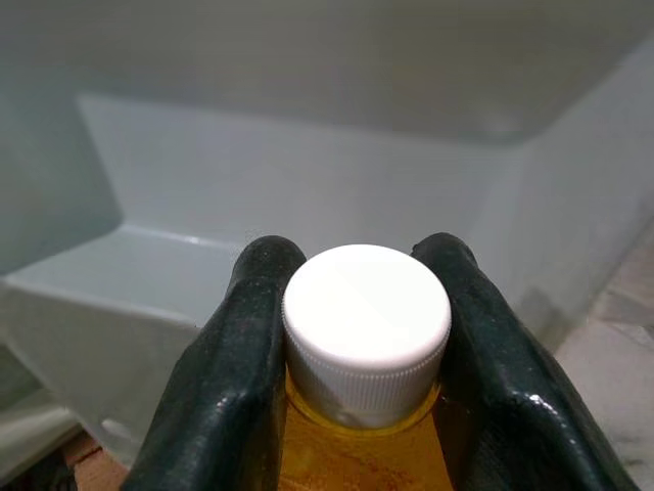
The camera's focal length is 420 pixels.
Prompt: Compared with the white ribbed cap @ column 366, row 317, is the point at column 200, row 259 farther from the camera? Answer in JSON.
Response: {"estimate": true}

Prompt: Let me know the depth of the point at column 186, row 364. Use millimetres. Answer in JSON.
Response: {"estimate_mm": 61}

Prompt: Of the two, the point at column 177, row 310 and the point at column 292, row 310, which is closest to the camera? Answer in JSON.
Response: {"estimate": "point at column 292, row 310"}

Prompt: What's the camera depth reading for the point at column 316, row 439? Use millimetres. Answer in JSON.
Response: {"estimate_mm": 72}

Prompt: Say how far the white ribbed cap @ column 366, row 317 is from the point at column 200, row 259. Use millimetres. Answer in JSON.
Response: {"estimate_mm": 214}

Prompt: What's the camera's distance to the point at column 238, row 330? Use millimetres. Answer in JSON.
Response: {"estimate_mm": 62}

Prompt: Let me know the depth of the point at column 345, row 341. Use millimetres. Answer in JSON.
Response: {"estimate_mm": 62}

